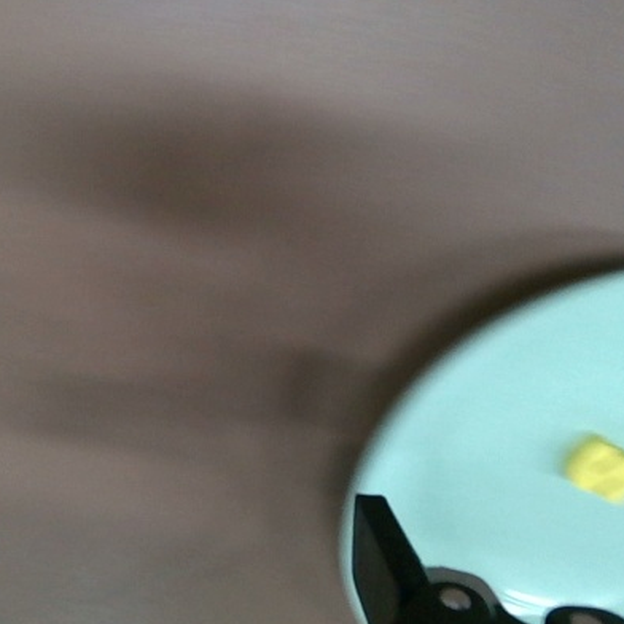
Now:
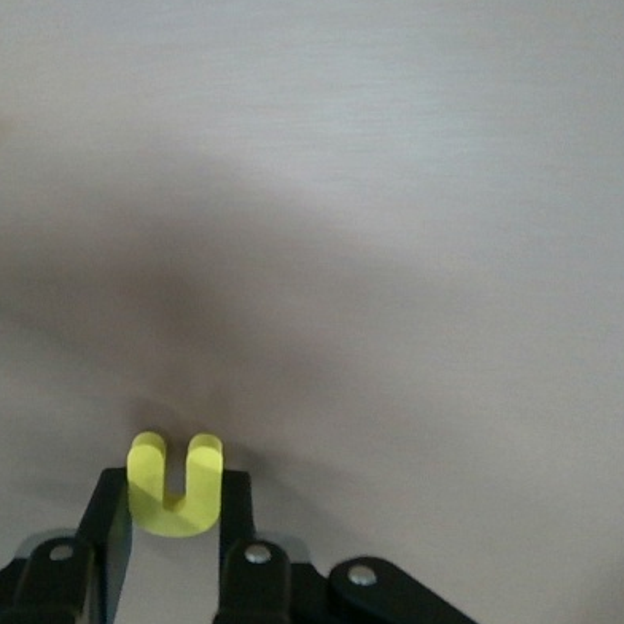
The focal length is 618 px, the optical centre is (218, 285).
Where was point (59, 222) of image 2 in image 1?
out of view
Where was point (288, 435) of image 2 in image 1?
[27, 302]
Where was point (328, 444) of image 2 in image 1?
[58, 303]
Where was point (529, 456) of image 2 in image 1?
[212, 277]
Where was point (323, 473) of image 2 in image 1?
[63, 324]
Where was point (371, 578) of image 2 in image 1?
on the gripper
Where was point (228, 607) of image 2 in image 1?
on the gripper
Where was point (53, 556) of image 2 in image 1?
on the gripper
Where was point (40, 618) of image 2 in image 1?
on the gripper
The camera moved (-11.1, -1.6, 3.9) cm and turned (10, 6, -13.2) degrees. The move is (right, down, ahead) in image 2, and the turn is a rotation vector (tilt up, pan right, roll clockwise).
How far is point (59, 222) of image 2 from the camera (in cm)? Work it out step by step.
In image 1: out of view, so can't triangulate
Depth ≈ 15.7 cm
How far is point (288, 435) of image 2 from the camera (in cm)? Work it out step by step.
In image 1: (27, 302)
Lens distortion: small
With the camera's turn undone = (27, 302) rotated by (-10, -6, 13.2) degrees = (-61, 359)
Parallax in x = -61 − 288 = -349 px
Pixels from centre = -61 − 218 = -279 px
Depth = (focal length × move right − pixels from centre × move ahead) / parallax = (618 × (-11.1) − (-279) × 3.9) / (-349) = (-6859.8 − (-1088.1)) / (-349) = -5771.7 / (-349) = 16.5 cm
